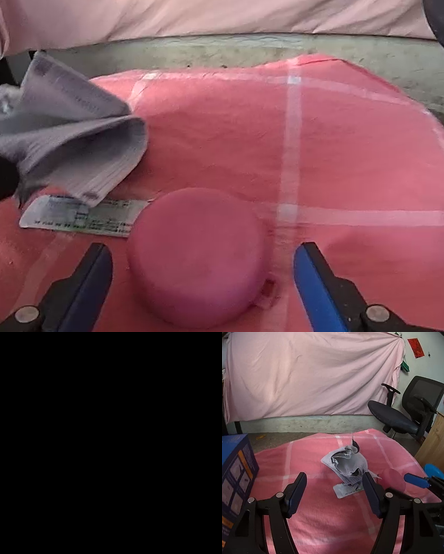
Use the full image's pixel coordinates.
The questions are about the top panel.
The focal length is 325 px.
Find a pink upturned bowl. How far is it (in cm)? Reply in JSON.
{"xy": [197, 257], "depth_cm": 10.9}
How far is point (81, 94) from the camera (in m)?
0.154
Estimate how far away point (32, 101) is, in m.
0.136
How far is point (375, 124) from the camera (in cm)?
17.1
